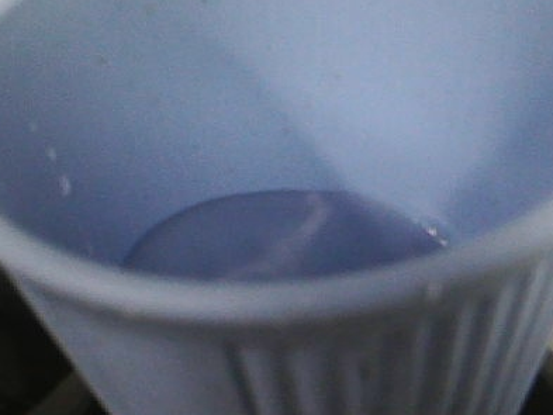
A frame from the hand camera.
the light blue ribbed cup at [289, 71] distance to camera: 0.122 meters.
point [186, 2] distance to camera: 0.113 meters.
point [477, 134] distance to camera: 0.108 meters.
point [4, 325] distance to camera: 0.328 meters.
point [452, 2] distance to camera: 0.103 meters.
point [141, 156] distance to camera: 0.119 meters.
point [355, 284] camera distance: 0.062 meters.
